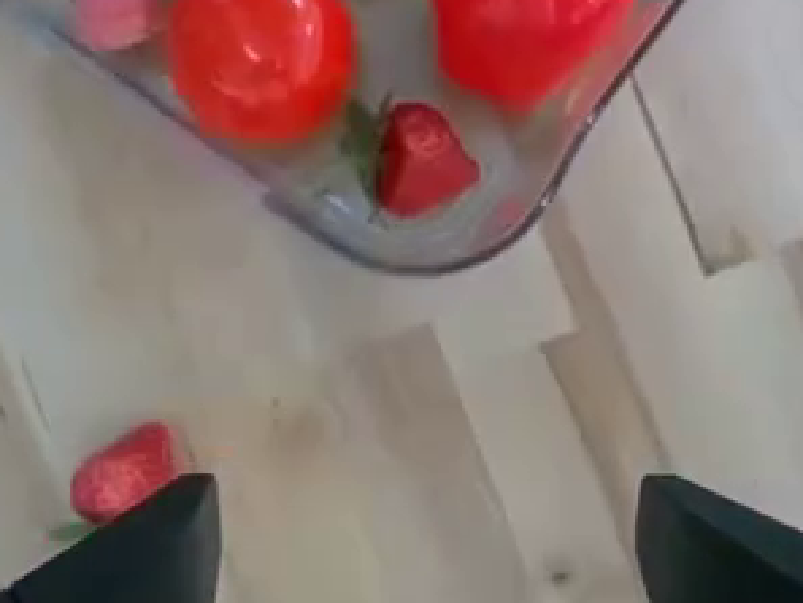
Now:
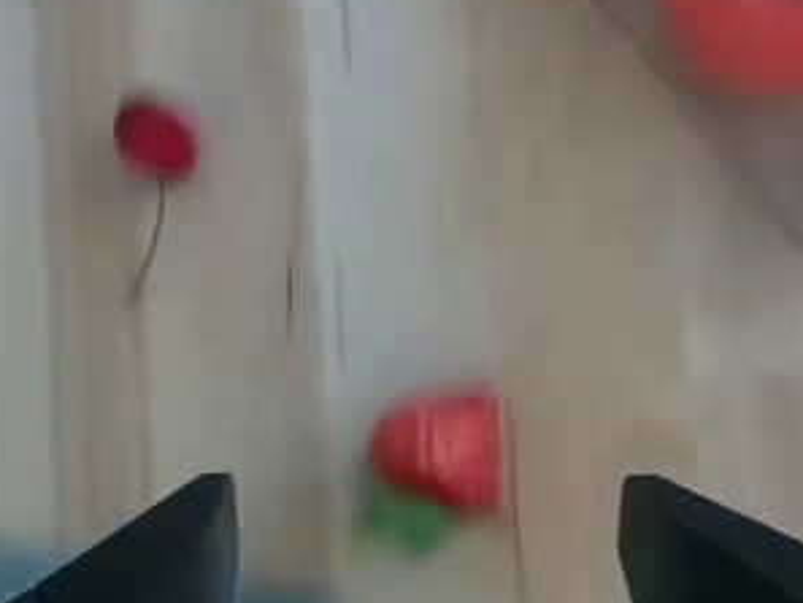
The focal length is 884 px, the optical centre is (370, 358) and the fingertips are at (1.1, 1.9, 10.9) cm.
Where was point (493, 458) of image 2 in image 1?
[160, 476]
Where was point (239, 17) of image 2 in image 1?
out of view
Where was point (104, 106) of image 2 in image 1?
out of view
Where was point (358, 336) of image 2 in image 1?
[52, 407]
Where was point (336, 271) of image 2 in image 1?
[23, 365]
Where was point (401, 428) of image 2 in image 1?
[83, 480]
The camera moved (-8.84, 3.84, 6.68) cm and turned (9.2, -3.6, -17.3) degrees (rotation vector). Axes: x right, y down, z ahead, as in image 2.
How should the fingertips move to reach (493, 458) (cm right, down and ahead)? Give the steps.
Match in image 1: (160, 476)
Lens distortion: small
Corrected for the turn = (160, 476) rotated by (-9.2, 3.6, 17.3) degrees = (165, 558)
Parallax in x = 165 − 493 = -328 px
Pixels from centre = 165 − 370 = -205 px
Depth = (focal length × move right − pixels from centre × move ahead) / parallax = (884 × (-8.84) − (-205) × 6.68) / (-328) = (-7814.56 − (-1369.4)) / (-328) = -6445.16 / (-328) = 19.6 cm
Right of the camera = (x − centre x) × depth / focal length = (493 − 370) × 19.6 / 884 = 2.7 cm
Down from the camera = (y − centre y) × depth / focal length = (458 − 358) × 19.6 / 884 = 2.2 cm
Offset = (right, down, depth) − fingertips = (2.7, 2.2, 19.6) − (1.1, 1.9, 10.9) = (1.6, 0.3, 8.7) cm
Between the fingers? no
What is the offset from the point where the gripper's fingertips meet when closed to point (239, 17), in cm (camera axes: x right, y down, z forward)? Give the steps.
Match in image 1: out of view, so can't triangulate
Depth by eye ≈ 23.1 cm
Right of the camera = (x − centre x) × depth / focal length = (239 − 370) × 23.1 / 884 = -3.4 cm
Down from the camera = (y − centre y) × depth / focal length = (17 − 358) × 23.1 / 884 = -8.9 cm
Offset = (right, down, depth) − fingertips = (-3.4, -8.9, 23.1) − (1.1, 1.9, 10.9) = (-4.5, -10.8, 12.2) cm
Between the fingers? no
